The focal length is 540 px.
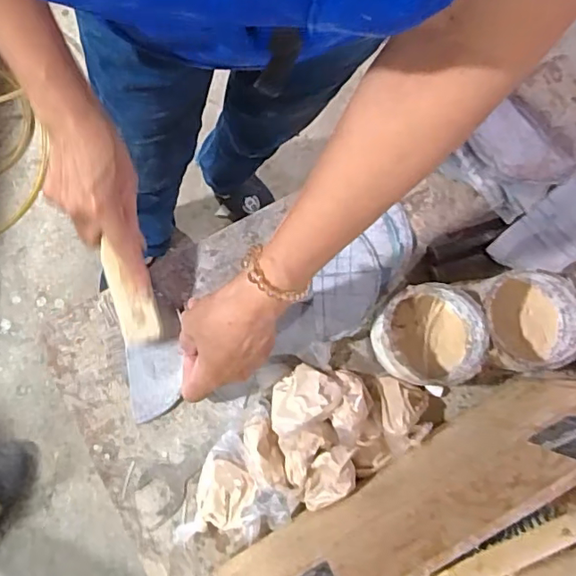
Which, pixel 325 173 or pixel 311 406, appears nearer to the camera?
pixel 325 173

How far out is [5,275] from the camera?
106.6cm

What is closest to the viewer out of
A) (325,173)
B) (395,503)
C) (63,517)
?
(325,173)

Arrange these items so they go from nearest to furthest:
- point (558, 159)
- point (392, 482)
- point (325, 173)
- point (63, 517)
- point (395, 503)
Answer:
1. point (325, 173)
2. point (395, 503)
3. point (392, 482)
4. point (558, 159)
5. point (63, 517)

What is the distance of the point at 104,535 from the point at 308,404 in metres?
0.804

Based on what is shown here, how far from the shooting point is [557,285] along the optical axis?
0.481 metres

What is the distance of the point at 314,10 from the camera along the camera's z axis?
0.707 ft

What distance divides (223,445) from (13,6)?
375 mm

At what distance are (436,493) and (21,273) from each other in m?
0.960

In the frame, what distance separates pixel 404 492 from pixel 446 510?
0.071m

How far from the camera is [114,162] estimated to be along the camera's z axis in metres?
0.411

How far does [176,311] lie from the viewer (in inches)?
18.90

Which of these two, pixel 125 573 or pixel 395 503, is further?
pixel 125 573

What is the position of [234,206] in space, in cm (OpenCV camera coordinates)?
(-11.8, -17.6, 114.2)

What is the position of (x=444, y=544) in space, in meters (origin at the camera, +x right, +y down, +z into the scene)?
(0.083, 0.139, 0.323)

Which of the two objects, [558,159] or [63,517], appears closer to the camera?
[558,159]

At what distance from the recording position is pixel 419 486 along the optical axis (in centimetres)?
41.8

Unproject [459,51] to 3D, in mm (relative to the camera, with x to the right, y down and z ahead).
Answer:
(77, -110, 255)

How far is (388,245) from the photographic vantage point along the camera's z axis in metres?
0.502

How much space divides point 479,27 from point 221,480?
369 mm

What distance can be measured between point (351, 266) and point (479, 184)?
134 millimetres

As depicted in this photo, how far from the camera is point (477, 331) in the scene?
0.474m

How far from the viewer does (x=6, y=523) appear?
1.019m
